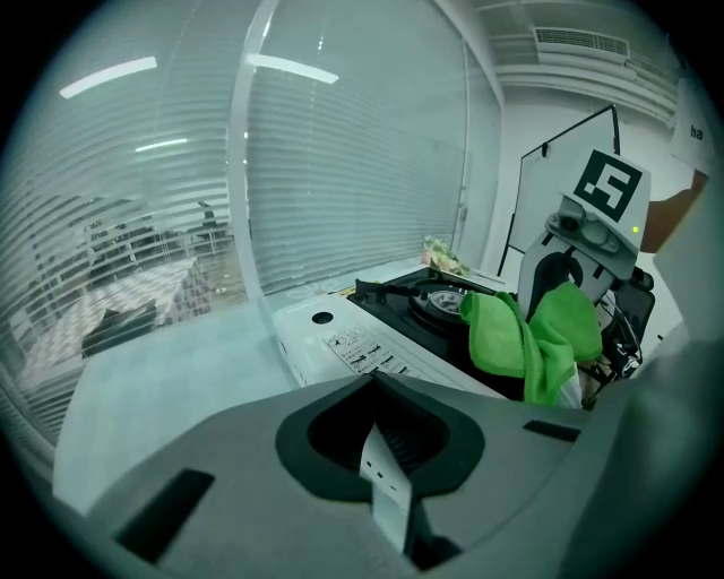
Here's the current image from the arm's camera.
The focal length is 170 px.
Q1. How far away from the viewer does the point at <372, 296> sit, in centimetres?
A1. Around 22.0cm.

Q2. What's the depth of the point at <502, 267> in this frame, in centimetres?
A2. Around 158.0cm.

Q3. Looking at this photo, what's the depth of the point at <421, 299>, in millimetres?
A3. Around 228mm.

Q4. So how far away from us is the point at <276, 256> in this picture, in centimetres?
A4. Around 38.8cm.

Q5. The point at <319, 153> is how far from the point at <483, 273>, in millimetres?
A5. Around 657mm.

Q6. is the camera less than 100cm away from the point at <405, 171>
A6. Yes.

